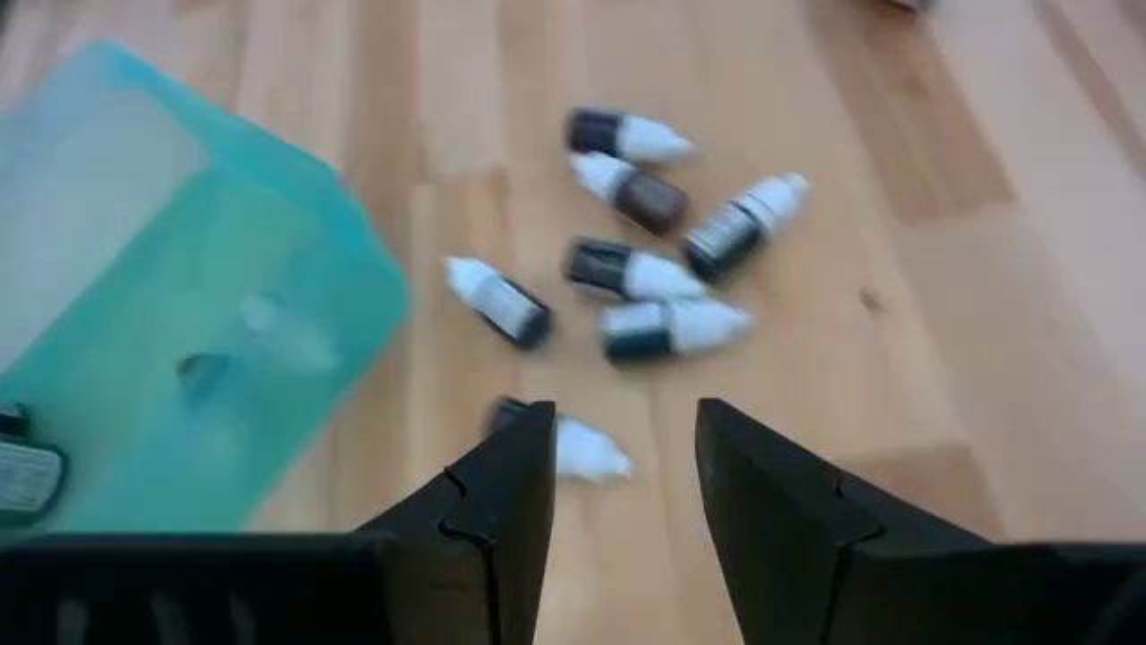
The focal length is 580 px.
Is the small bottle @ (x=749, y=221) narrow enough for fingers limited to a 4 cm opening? yes
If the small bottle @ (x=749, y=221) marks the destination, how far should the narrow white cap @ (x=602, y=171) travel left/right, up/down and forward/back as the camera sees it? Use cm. right: 4.8 cm / down: 2.3 cm / back: 2.4 cm
